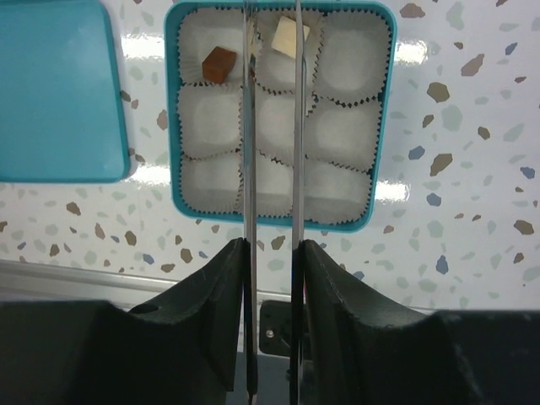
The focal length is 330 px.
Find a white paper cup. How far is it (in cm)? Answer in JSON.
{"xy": [342, 134], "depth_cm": 31.9}
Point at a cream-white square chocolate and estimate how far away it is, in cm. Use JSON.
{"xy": [283, 42], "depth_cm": 29.3}
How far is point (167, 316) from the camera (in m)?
0.07
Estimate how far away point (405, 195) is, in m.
0.33
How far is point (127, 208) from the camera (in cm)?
38.3
